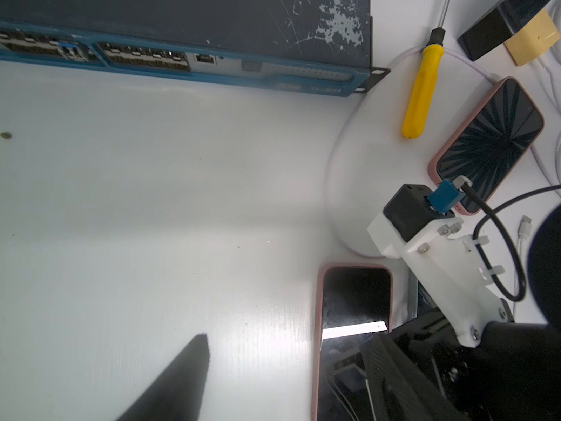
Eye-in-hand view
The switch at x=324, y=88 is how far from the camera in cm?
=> 22.0
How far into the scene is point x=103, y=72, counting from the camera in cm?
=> 19.7
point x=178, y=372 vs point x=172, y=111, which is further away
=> point x=172, y=111
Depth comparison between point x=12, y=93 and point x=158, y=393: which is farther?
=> point x=12, y=93
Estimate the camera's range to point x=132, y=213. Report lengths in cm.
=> 19.8
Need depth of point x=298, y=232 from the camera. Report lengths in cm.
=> 22.1
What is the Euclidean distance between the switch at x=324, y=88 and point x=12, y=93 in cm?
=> 24.9
